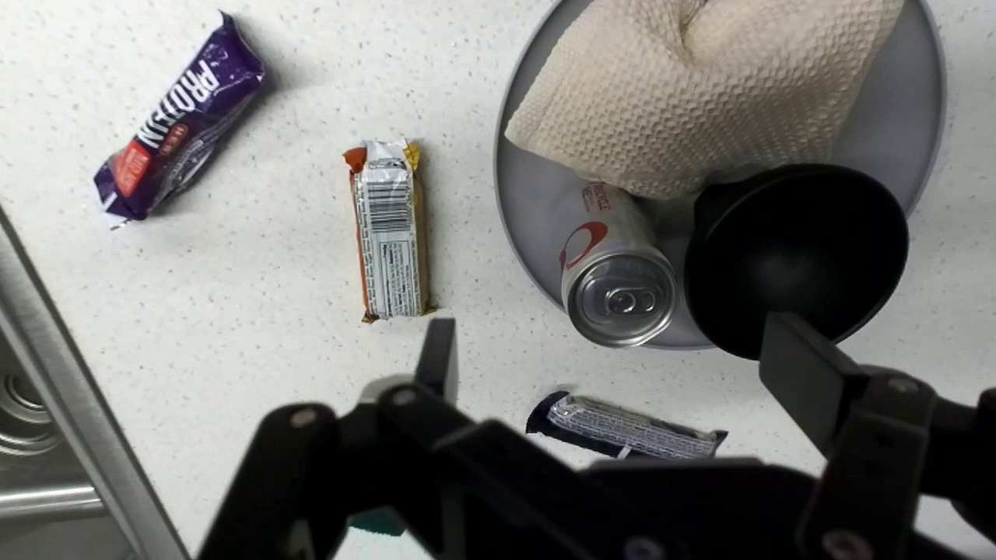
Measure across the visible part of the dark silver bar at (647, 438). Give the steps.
Real size ≈ 14.8 cm
Opposite edges: (534, 409), (714, 455)
Size in the image = sqrt((714 - 534)^2 + (455 - 409)^2) = 186 px
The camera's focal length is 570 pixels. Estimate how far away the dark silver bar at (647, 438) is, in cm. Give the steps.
Distance = focal length * real size / size in the image = 570 * 14.8 / 186 = 45.4 cm
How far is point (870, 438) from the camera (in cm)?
9.4
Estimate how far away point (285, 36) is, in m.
0.324
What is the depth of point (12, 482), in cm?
47.5
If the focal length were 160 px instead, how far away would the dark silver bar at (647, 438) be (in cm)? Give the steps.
Distance = focal length * real size / size in the image = 160 * 14.8 / 186 = 12.7 cm
